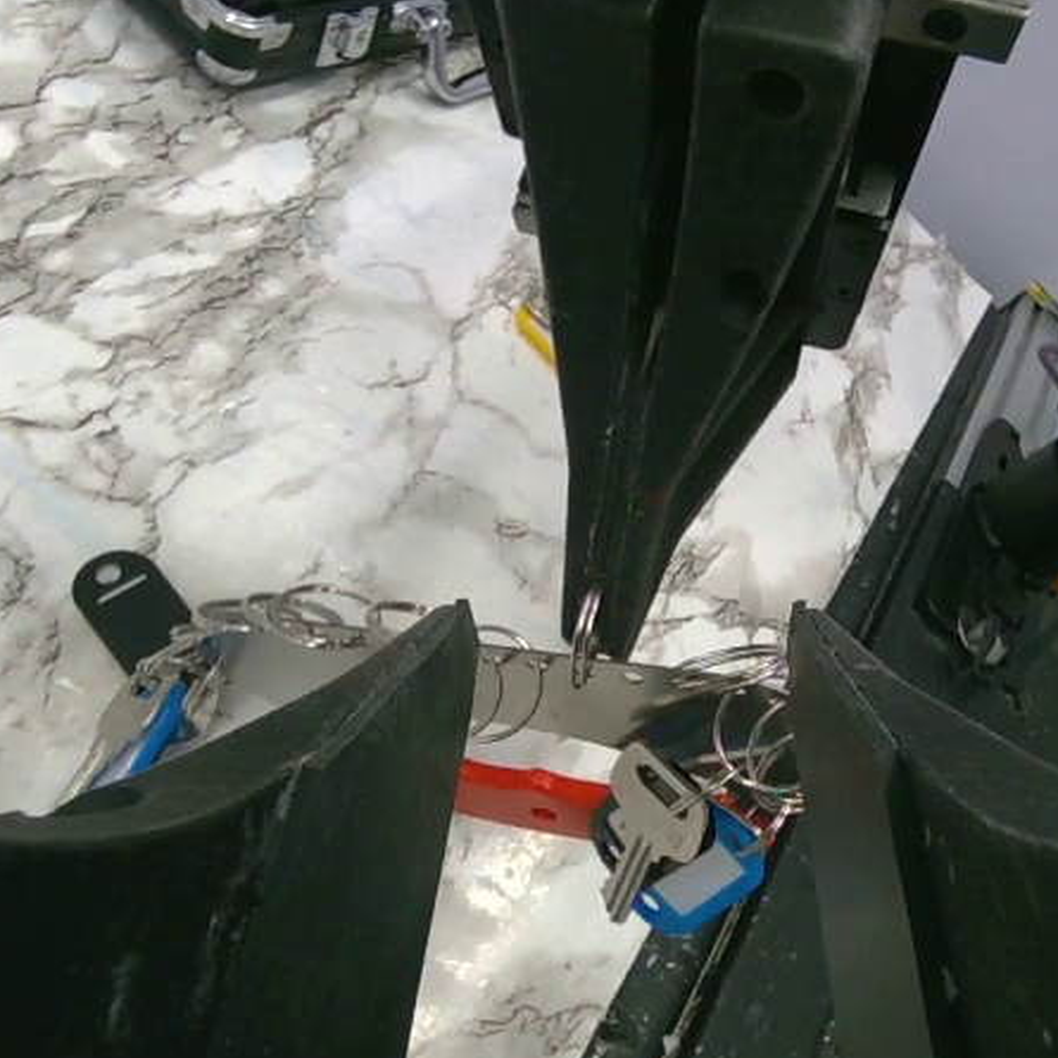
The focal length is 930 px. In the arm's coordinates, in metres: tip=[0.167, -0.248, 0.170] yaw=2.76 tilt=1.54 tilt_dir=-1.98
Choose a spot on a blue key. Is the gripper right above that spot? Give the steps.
Blue key: pixel (693, 895)
Spot straight below the gripper: (350, 879)
Offset right in the picture ≈ 0.051 m
Offset up in the picture ≈ -0.018 m
Picture right, in the arm's axes = (cos(yaw), sin(yaw)) = (cos(2.76), sin(2.76)) = (-0.928, 0.372)
Picture up, in the arm's axes = (-sin(yaw), cos(yaw)) = (-0.372, -0.928)
Move = offset right · picture right + offset up · picture up = 0.051 · (-0.928, 0.372) + (-0.018) · (-0.372, -0.928) = (-0.041, 0.036) m
Goal = tip + move = (0.167, -0.248) + (-0.041, 0.036) = (0.126, -0.212) m
Length of the move = √((-0.041)² + 0.036²) = 0.055 m
Lined up (within 0.02 m)? 0.055 ≥ 0.02, so no
